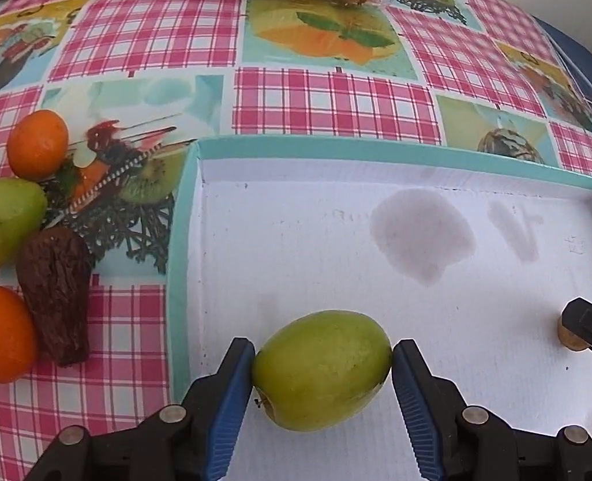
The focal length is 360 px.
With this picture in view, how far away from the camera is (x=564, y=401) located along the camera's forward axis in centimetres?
14.1

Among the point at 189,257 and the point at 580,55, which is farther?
the point at 580,55

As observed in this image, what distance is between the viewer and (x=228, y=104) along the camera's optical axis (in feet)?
0.564

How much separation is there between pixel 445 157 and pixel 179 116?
0.435 ft

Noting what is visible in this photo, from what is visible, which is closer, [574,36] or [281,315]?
[281,315]

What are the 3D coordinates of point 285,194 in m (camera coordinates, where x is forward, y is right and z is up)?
(0.158, -0.005, 0.021)

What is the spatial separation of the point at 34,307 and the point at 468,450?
0.467 ft

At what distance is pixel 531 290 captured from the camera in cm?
16.3

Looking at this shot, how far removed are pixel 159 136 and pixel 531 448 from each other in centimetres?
18.8

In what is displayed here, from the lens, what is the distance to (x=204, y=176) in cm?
14.8

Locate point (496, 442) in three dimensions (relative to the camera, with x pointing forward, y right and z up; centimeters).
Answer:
(5.9, 4.3, -4.4)

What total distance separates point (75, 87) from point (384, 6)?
9.43 inches

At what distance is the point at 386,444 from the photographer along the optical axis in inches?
4.85

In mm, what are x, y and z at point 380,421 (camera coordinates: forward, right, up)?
(127, 33, -73)

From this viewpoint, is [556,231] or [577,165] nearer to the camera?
[556,231]

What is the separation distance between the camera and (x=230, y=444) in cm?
8.0

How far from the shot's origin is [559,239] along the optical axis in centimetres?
18.2

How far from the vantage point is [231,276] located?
140 mm

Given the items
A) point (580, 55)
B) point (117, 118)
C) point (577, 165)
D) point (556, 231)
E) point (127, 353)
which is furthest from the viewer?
point (580, 55)

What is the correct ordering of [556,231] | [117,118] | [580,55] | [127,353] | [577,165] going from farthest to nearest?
[580,55], [577,165], [556,231], [117,118], [127,353]

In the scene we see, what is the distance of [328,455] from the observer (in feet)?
0.389

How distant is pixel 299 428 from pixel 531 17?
0.517 meters

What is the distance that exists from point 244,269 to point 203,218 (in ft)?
0.094
